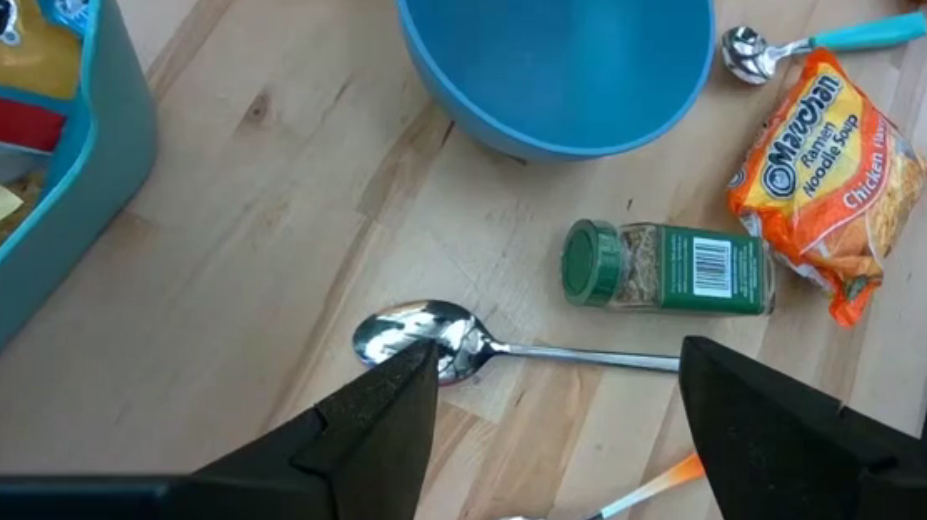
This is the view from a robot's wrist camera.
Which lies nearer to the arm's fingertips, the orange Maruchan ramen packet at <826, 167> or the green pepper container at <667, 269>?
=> the green pepper container
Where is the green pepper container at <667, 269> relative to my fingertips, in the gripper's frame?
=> right by 64 mm; down by 36 mm; forward by 150 mm
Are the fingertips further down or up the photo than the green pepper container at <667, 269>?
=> down
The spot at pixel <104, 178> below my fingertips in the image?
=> no
